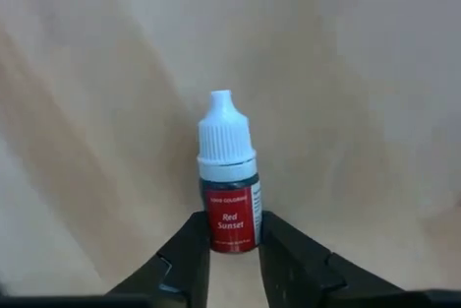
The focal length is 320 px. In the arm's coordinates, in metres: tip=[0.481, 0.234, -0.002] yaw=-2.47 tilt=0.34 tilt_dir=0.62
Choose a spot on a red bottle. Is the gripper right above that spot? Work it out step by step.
Red bottle: pixel (229, 193)
Spot straight below the gripper: (240, 231)
Gap right in the image ≈ 0.000 m
Gap up in the image ≈ 0.019 m
Image right, in the arm's axes = (cos(yaw), sin(yaw)) = (cos(-2.47), sin(-2.47)) = (-0.783, -0.622)
Image up, in the arm's axes = (-sin(yaw), cos(yaw)) = (0.622, -0.783)
Move = gap right × image right + gap up × image up = 0.000 × (-0.783, -0.622) + 0.019 × (0.622, -0.783) = (0.012, -0.015) m
Goal = tip + move = (0.481, 0.234) + (0.012, -0.015) = (0.493, 0.219) m
Length of the move = √(0.012² + (-0.015)²) = 0.019 m
Lined up (within 0.02 m)? 0.019 < 0.02, so yes
